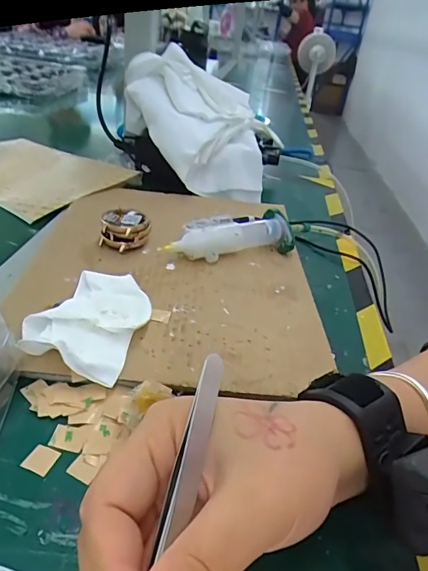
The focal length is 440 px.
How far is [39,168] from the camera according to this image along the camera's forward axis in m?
0.605

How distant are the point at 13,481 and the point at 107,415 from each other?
0.060 metres

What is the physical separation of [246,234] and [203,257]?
5.3cm

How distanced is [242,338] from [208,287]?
0.070m

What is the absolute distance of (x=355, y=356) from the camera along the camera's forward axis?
1.144 ft

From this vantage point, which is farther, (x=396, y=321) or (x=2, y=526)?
(x=396, y=321)

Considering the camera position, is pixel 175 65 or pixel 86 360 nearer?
pixel 86 360

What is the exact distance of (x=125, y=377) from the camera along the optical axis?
0.287 meters

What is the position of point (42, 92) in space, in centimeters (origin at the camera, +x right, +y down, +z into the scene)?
(-40.9, -46.3, 105.6)

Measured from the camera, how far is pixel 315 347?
0.339 meters

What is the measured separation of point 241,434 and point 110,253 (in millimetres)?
282

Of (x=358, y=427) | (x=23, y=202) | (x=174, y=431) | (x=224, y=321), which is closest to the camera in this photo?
(x=174, y=431)

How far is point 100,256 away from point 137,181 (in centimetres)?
21.1

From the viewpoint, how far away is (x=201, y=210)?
571mm

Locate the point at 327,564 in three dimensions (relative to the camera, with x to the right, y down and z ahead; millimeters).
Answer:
(55, 134, 212)

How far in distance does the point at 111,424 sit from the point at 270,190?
51.1 centimetres

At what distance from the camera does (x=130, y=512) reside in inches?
5.86

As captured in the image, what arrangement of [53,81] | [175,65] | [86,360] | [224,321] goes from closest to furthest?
[86,360]
[224,321]
[175,65]
[53,81]

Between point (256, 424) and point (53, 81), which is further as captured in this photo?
point (53, 81)

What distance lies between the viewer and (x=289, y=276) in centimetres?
42.2

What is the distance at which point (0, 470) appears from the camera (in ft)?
0.765

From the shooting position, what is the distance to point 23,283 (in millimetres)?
386

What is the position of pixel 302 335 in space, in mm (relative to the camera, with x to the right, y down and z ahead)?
(70, 39, 348)
